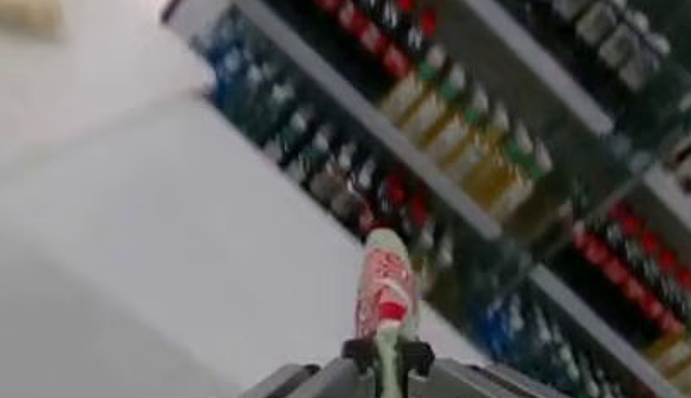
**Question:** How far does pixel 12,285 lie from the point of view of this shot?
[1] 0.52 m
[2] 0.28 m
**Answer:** 2

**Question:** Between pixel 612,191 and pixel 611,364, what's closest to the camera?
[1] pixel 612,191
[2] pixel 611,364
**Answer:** 1

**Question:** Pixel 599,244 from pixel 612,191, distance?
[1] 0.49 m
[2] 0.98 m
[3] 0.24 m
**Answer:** 3

